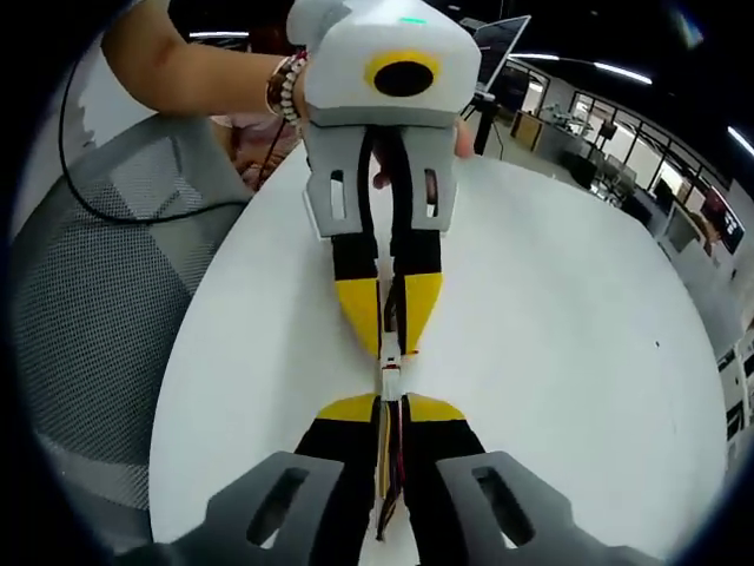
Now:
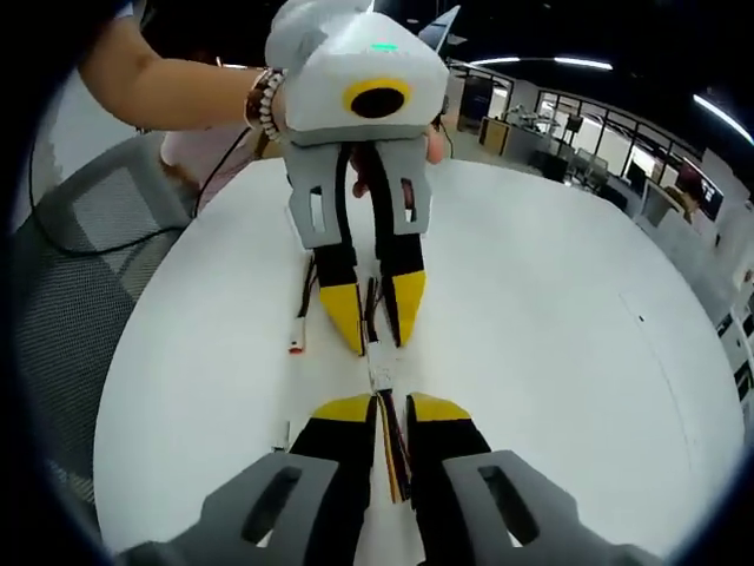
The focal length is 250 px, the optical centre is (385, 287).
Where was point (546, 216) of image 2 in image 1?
[589, 235]
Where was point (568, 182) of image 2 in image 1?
[595, 187]
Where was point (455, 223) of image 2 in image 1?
[522, 236]
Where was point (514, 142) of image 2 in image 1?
[546, 139]
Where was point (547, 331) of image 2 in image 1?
[592, 346]
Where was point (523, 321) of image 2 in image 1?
[577, 336]
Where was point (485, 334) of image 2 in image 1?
[552, 344]
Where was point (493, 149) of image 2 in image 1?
[524, 143]
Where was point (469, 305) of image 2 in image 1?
[541, 319]
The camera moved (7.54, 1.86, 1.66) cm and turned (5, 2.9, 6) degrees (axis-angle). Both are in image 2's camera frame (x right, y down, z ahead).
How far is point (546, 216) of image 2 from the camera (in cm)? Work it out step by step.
Same point in image 1: (589, 235)
Lens distortion: too large to triangulate
Depth ≈ 36.3 cm
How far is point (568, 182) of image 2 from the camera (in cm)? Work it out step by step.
Same point in image 1: (595, 187)
Lens distortion: too large to triangulate
Depth ≈ 319.0 cm
